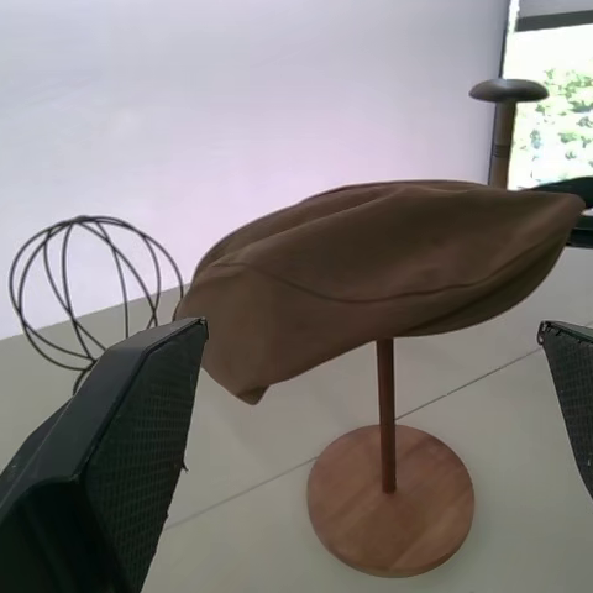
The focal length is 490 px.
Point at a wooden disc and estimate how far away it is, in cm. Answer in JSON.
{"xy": [407, 531], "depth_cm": 37.2}
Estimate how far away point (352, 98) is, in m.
0.811
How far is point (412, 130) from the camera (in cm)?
88.9
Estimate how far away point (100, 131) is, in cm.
65.9
